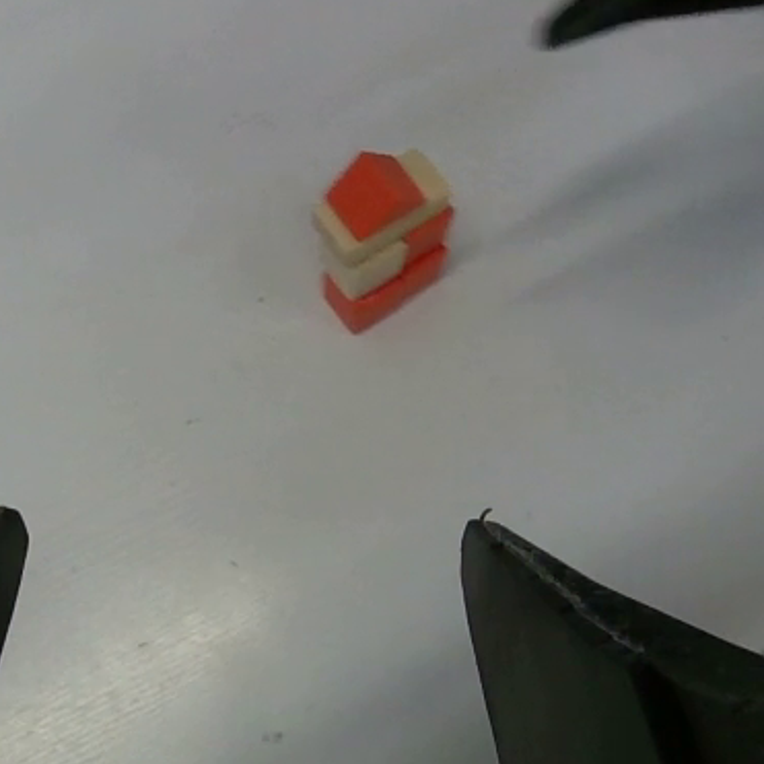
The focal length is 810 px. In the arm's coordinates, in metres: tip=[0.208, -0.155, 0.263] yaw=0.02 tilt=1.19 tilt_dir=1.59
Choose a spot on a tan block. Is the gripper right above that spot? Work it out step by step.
Tan block: pixel (355, 279)
Spot straight below the gripper: (261, 636)
Offset right in the image ≈ 0.044 m
Offset up in the image ≈ 0.159 m
Image right, in the arm's axes = (cos(yaw), sin(yaw)) = (cos(0.02), sin(0.02)) = (1.000, 0.020)
Image up, in the arm's axes = (-sin(yaw), cos(yaw)) = (-0.020, 1.000)
Move = offset right × image right + offset up × image up = 0.044 × (1.000, 0.020) + 0.159 × (-0.020, 1.000) = (0.041, 0.160) m
Goal = tip + move = (0.208, -0.155) + (0.041, 0.160) = (0.249, 0.005) m
Distance to move = √(0.041² + 0.160²) = 0.165 m
Lined up (within 0.02 m)? 0.165 ≥ 0.02, so no
